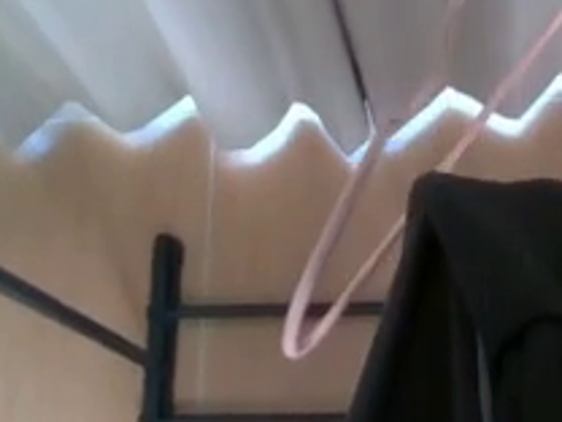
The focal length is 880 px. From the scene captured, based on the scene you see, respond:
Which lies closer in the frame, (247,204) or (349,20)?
(349,20)

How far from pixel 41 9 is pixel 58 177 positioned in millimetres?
414

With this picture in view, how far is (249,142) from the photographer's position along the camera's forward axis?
140.5cm

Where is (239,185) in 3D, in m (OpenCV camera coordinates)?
(-0.058, -0.039, 1.421)

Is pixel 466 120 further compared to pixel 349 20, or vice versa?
pixel 466 120

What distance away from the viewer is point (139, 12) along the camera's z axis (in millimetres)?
1205

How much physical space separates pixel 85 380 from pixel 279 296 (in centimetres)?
30.7

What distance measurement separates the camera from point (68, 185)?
148.1cm

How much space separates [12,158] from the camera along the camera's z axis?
1519 millimetres

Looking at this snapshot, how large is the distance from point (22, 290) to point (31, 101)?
22.36 inches

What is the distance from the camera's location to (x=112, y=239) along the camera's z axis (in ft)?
4.701

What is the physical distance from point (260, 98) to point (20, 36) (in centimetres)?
32.2

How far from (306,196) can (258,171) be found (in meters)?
0.089

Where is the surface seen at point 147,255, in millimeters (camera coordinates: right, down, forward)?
(-195, 69, 1409)

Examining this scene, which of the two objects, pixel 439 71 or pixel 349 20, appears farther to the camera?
pixel 439 71

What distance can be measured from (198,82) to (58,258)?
0.406m

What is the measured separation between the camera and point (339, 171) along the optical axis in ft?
4.572

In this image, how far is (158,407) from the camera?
1.295 m

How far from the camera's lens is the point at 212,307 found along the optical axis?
134.5 centimetres

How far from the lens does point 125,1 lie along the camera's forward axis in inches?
46.19

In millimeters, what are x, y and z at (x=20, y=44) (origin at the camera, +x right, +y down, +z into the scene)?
(-337, -219, 1274)
